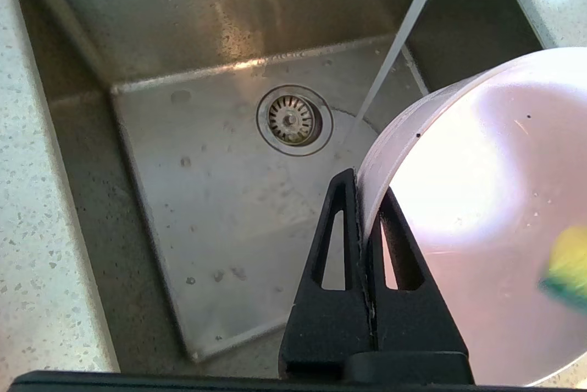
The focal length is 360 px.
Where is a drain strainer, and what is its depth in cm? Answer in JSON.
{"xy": [294, 117], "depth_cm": 54.0}
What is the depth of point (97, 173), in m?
0.323
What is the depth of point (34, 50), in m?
0.265
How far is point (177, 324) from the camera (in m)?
0.430
